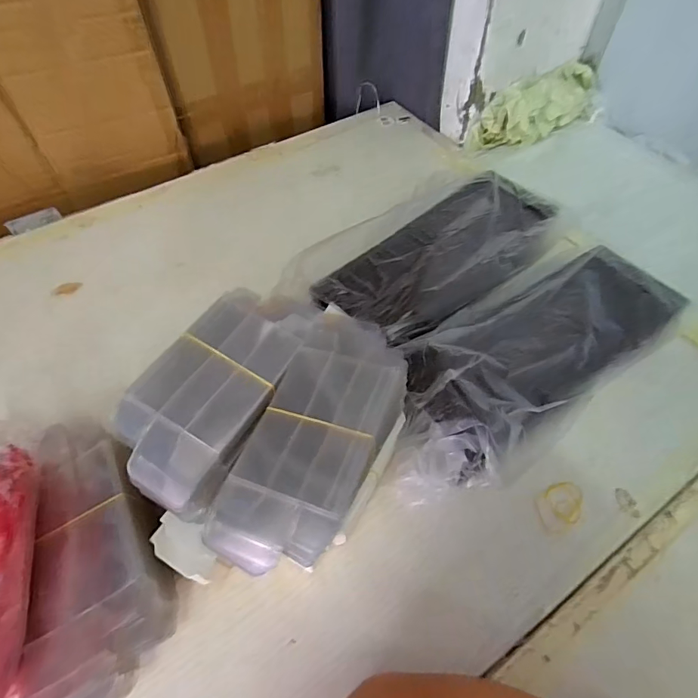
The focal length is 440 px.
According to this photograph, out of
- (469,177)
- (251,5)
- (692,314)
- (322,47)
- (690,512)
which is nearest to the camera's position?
(690,512)

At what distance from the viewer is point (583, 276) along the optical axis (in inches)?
17.74

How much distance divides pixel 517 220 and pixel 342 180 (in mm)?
249

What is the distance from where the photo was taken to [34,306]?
0.508m

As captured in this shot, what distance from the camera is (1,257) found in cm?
54.9

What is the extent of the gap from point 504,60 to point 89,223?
2.042 ft

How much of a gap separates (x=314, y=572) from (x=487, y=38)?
0.667m

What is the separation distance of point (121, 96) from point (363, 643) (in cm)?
71.8

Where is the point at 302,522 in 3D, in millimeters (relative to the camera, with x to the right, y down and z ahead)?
(-30, 114, 287)

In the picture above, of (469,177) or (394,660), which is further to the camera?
(469,177)

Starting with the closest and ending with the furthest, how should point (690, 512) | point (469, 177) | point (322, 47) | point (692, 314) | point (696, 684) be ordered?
point (696, 684)
point (690, 512)
point (692, 314)
point (469, 177)
point (322, 47)

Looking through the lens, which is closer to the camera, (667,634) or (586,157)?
(667,634)

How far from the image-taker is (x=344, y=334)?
0.376 metres

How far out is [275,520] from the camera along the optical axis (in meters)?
0.291

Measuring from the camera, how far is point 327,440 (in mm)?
309

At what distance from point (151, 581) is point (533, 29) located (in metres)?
0.792

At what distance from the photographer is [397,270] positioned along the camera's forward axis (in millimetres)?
459

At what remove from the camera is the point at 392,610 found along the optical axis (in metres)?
0.344

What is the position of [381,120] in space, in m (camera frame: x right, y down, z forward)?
(0.053, -0.379, 0.726)

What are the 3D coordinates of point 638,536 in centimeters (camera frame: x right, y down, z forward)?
(24.5, 15.9, 36.9)

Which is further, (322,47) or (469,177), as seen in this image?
(322,47)

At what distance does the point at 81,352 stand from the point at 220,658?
1.126 ft

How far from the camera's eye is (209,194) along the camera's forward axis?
2.049 ft
